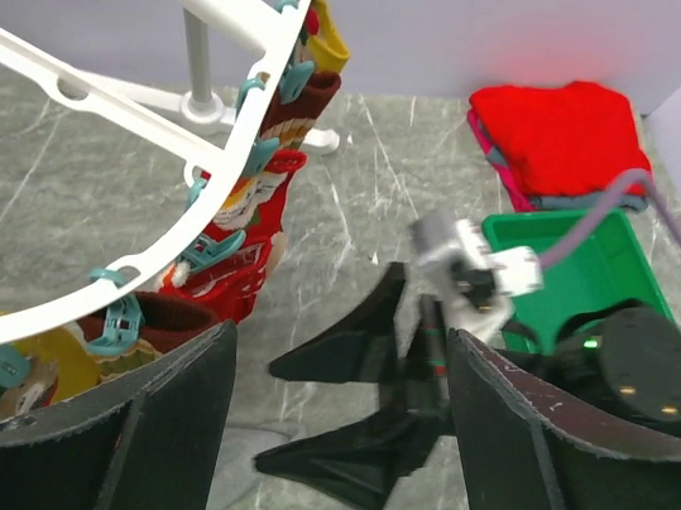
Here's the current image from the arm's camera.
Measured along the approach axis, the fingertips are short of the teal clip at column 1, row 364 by 2 centimetres.
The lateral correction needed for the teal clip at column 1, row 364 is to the left.
